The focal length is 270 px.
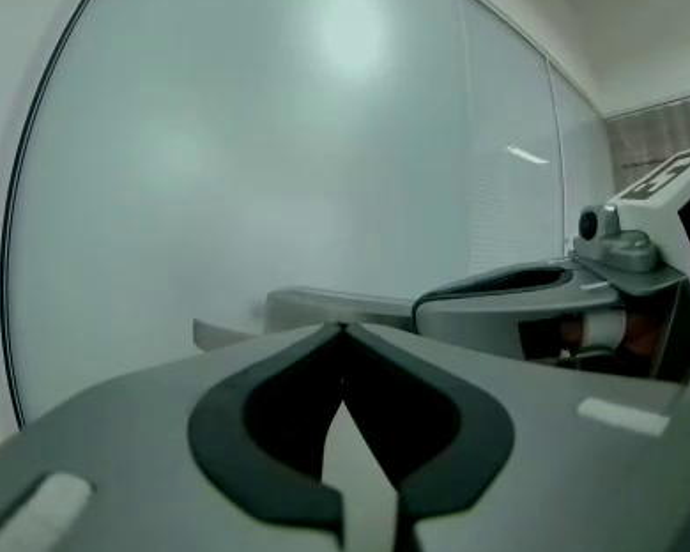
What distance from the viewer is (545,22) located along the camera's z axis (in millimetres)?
1009

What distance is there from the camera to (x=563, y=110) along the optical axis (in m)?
1.138

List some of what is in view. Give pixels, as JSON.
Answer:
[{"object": "frosted pane", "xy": [252, 108]}]

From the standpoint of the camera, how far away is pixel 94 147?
1.134 feet

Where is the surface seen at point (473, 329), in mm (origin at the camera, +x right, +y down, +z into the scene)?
(66, 30, 137)

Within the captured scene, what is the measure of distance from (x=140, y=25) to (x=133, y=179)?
33.8 cm

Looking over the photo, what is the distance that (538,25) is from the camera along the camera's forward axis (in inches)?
38.05

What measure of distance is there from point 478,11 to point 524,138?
64.9 cm

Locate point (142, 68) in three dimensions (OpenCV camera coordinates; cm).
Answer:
(-40.7, -37.9, 33.7)

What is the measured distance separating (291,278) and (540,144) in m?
1.324

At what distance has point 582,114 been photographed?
51.12 inches

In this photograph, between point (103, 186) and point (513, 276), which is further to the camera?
point (103, 186)

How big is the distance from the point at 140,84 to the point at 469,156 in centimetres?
97.8

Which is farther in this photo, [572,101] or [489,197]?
[572,101]

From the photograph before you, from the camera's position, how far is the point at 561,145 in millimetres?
1134

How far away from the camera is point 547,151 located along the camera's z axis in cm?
106.9

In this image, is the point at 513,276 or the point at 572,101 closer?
the point at 513,276

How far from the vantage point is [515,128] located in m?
0.928
